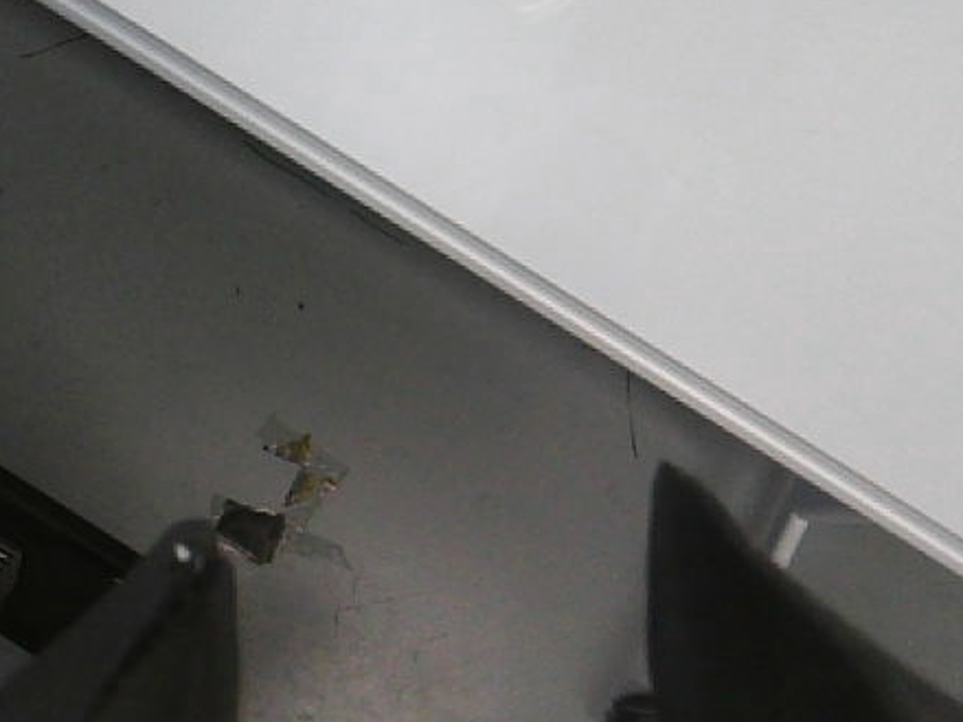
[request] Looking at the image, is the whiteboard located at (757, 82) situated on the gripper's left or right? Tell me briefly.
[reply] Hmm, right.
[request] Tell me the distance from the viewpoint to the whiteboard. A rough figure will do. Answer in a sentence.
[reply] I'd estimate 36 cm.
